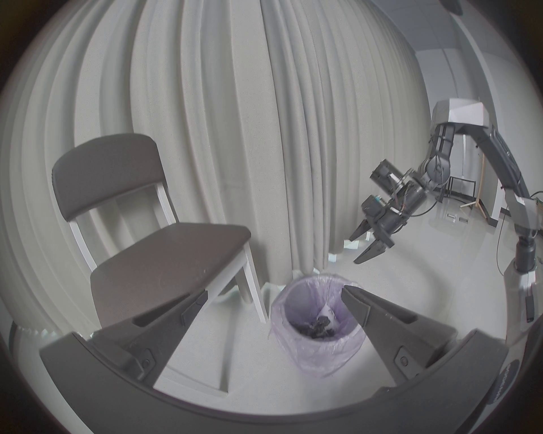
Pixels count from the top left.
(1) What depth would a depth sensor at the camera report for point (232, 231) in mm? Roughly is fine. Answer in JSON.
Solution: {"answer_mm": 378}
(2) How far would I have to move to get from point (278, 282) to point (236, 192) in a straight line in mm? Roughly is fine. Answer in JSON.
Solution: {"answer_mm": 480}
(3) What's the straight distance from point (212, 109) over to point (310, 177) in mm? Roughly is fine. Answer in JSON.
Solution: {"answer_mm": 421}
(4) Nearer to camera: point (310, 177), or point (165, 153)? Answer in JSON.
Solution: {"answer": "point (165, 153)"}
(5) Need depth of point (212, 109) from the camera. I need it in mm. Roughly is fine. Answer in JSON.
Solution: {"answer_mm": 356}
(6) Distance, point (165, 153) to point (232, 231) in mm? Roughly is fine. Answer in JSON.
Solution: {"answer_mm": 374}
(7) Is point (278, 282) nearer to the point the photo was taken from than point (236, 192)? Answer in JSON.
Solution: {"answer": false}
